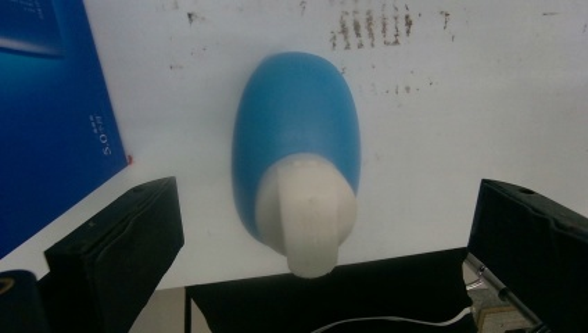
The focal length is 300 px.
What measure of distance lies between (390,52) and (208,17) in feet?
0.513

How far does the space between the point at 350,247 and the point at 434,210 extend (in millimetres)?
99

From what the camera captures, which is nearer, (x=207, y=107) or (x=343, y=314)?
(x=207, y=107)

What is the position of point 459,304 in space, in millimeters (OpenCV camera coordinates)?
(266, 221, 480)

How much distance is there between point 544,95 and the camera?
29.3 centimetres

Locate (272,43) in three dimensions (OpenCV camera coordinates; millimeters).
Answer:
(-18, -103, 252)

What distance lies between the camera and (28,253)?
29.0 centimetres

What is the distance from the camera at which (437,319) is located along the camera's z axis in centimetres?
46.8

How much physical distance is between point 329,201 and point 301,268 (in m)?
0.023

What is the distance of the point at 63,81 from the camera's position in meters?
0.193

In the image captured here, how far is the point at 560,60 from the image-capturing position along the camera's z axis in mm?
283

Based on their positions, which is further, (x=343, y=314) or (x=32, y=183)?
(x=343, y=314)

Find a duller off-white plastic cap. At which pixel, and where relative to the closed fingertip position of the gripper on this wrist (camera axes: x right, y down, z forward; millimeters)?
(308, 215), offset (-5, 7, -24)

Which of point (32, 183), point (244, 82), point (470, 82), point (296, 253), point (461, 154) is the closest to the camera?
point (296, 253)

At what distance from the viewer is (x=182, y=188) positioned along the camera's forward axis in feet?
0.932

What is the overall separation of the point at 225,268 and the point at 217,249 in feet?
0.083

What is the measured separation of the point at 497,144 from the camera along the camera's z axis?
1.002 ft

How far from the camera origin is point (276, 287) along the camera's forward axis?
420 mm
